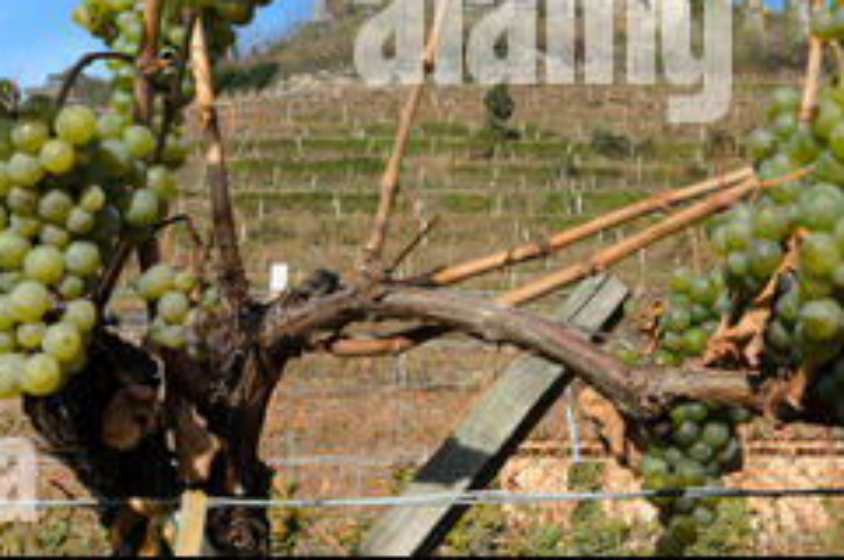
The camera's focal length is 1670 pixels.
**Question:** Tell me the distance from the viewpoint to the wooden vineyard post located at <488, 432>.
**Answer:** About 98.4 centimeters from the camera.

